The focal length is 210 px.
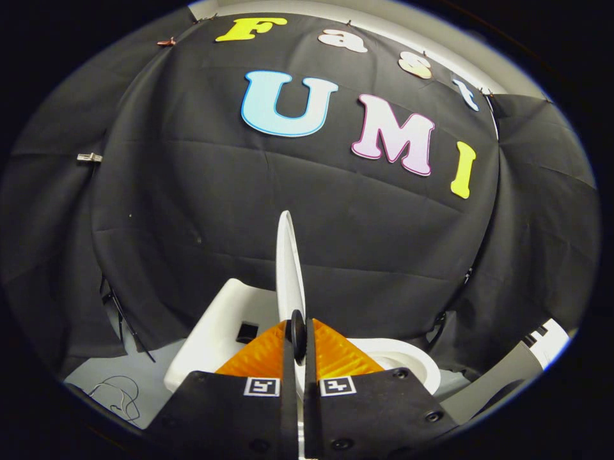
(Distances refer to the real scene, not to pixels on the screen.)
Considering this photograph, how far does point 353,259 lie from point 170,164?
776 millimetres

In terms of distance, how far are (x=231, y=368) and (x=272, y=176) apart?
0.65 m

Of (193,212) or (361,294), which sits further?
(361,294)

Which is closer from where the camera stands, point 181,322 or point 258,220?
point 258,220

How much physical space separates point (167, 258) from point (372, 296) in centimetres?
85.7

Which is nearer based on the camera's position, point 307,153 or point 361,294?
point 307,153

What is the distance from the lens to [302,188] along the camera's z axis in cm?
68.5

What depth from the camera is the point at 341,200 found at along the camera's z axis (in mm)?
719

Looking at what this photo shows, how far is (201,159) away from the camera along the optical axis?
590 millimetres

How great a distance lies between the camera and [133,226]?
1.947ft

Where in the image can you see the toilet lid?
[288, 268]

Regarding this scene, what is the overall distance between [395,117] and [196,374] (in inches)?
37.29

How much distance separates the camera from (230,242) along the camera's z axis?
67.7 cm

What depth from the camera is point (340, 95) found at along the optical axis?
0.63 meters

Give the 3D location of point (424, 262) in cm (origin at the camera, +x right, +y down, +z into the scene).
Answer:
(54.3, 16.5, 85.0)

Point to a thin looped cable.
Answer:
[125, 388]

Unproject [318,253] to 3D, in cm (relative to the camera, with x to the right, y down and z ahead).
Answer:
(4.3, 9.8, 74.7)

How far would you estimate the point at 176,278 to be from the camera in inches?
26.69

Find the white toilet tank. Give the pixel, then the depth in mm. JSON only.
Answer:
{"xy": [219, 319], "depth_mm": 324}

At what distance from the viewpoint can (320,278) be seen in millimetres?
772
